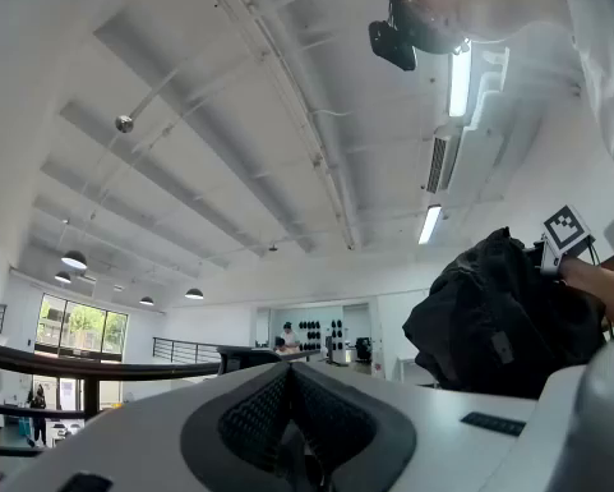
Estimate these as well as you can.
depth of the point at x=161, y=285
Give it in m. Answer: ~6.09m
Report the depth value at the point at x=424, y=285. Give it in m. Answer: ~4.07m
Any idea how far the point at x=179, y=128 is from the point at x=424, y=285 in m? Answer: ~5.39m
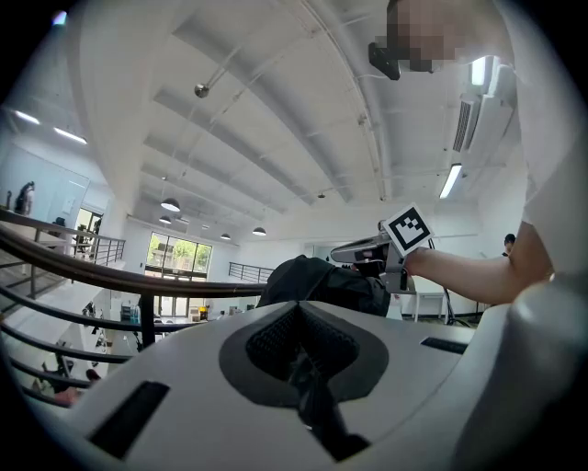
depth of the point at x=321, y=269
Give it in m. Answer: ~0.33m
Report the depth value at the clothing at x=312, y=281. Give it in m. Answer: ~0.32m
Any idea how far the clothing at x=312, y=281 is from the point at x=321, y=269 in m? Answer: ~0.04m
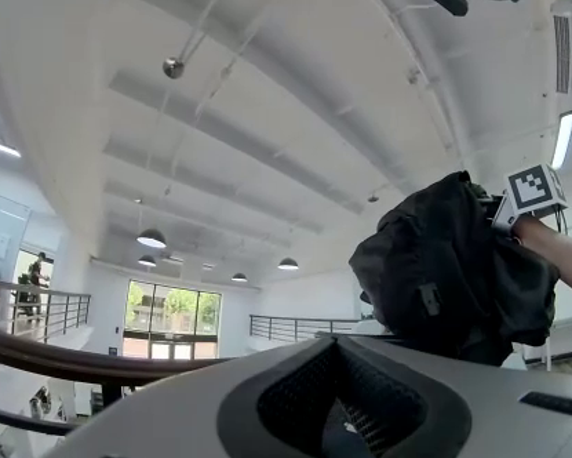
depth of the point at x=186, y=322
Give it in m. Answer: ~6.91m
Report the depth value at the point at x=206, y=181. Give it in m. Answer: ~4.35m
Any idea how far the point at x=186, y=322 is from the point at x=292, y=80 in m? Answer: ~7.75m
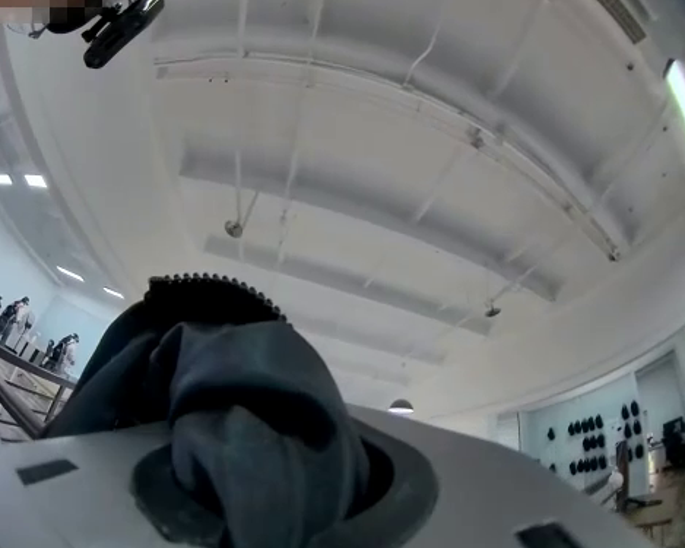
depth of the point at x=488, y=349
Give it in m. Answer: ~3.94m
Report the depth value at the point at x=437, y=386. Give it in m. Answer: ~4.72m
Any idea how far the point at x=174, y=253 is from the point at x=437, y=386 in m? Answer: ~5.87m
